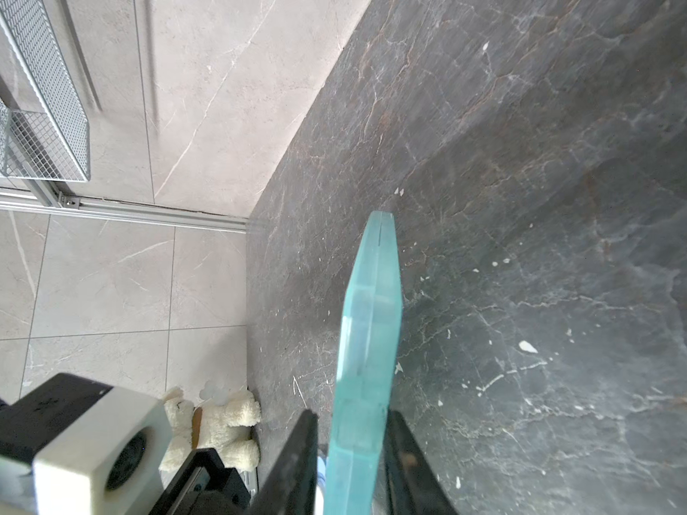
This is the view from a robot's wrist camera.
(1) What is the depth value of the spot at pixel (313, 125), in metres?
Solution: ~0.430 m
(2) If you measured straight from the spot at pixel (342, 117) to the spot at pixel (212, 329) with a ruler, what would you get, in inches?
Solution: ~25.5 in
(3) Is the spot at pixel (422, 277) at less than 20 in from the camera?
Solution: Yes
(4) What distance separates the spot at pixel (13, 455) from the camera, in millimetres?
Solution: ~88 mm
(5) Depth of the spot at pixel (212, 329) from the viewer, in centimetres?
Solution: ~78.2 cm
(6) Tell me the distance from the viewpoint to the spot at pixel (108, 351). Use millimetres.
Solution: ~675 mm
